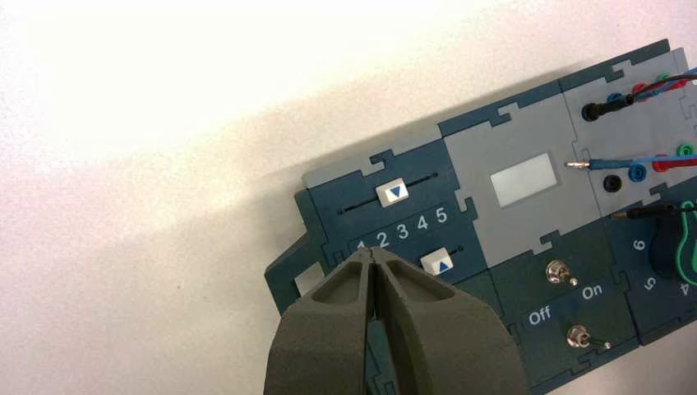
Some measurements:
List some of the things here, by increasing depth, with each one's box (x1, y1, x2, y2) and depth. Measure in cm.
black probe plug: [611, 204, 688, 220]; 23.4 cm
blue cable: [589, 155, 697, 170]; 25.2 cm
gray electronic task board: [265, 40, 697, 393]; 25.3 cm
black probe plug: [581, 94, 635, 122]; 25.6 cm

